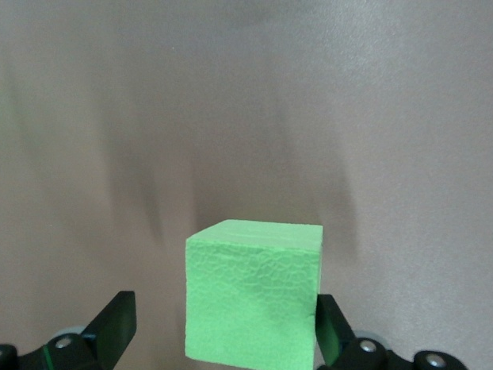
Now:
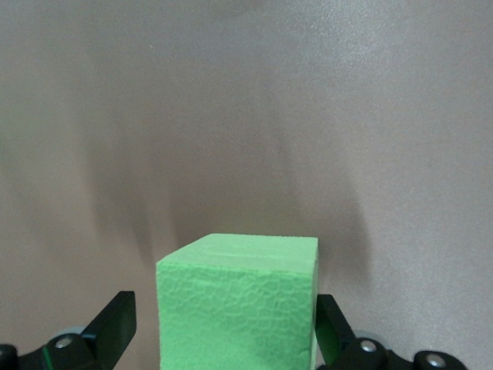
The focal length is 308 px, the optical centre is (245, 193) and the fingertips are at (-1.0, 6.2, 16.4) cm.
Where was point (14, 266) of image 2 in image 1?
[38, 243]
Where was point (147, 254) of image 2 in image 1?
[163, 240]
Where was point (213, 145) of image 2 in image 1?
[225, 139]
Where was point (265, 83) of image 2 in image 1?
[274, 86]
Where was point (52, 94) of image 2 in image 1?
[78, 86]
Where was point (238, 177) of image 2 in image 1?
[247, 169]
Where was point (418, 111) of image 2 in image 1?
[407, 117]
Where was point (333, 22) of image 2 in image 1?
[336, 35]
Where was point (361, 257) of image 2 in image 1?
[352, 243]
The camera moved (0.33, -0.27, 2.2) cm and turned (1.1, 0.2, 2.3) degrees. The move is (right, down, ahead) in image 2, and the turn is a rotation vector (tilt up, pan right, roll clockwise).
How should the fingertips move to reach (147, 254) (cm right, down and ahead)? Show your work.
In image 1: (163, 240)
Lens distortion: small, but the parallax is too slight for a reliable depth
Depth by eye ≈ 18.8 cm
Right of the camera = (x - centre x) * depth / focal length = (147 - 245) * 18.8 / 308 = -6.0 cm
Down from the camera = (y - centre y) * depth / focal length = (254 - 193) * 18.8 / 308 = 3.7 cm
From the fingertips = (right, down, depth) - fingertips = (-6.0, 3.7, 18.8) - (-1.0, 6.2, 16.4) = (-5.0, -2.5, 2.4) cm
Is that point where the fingertips would close? no
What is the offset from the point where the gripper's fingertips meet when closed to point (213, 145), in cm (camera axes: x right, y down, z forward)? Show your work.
In image 1: (225, 139)
Lens distortion: small
With the camera's turn undone = (225, 139) rotated by (-1.1, -0.2, -2.3) degrees = (222, 146)
Parallax in x = 222 - 213 = 9 px, too small to triangulate
Depth by eye ≈ 17.2 cm
Right of the camera = (x - centre x) * depth / focal length = (213 - 245) * 17.2 / 308 = -1.8 cm
Down from the camera = (y - centre y) * depth / focal length = (145 - 193) * 17.2 / 308 = -2.7 cm
From the fingertips = (right, down, depth) - fingertips = (-1.8, -2.7, 17.2) - (-1.0, 6.2, 16.4) = (-0.8, -8.9, 0.8) cm
Is that point where the fingertips would close? no
